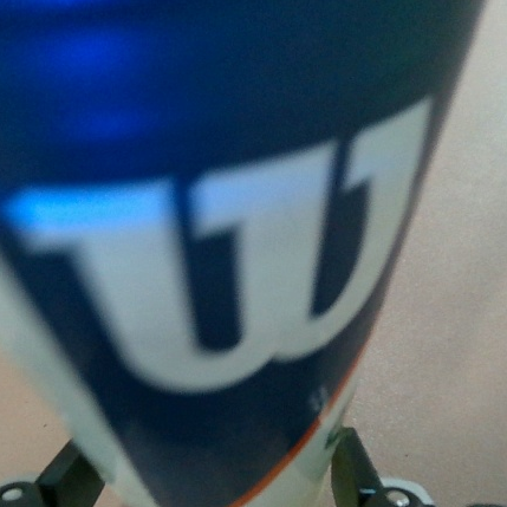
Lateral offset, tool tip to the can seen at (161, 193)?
2 millimeters to the left.

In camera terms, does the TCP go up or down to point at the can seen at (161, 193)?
Up.

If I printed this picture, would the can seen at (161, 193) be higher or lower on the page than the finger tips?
Higher.

